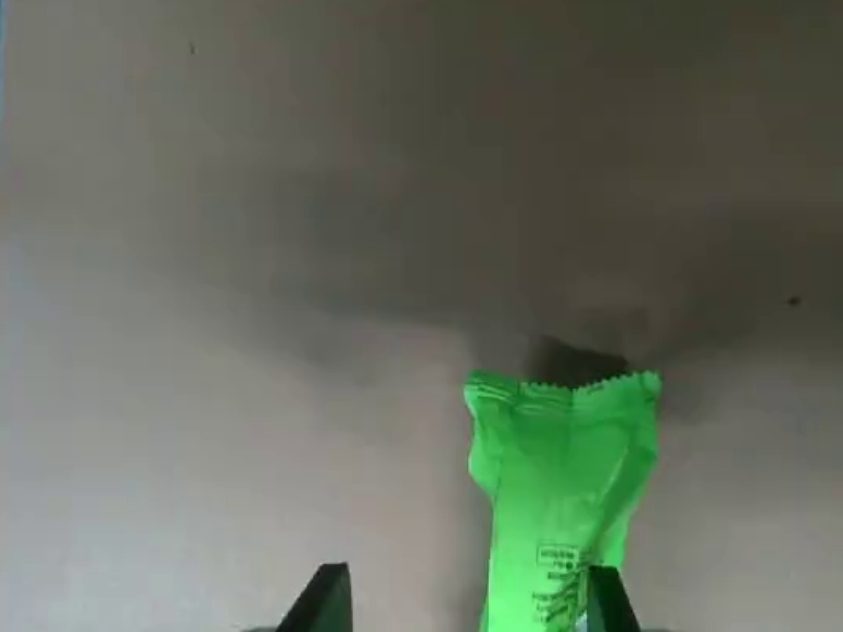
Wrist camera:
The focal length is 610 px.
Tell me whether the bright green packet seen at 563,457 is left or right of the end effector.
Right.
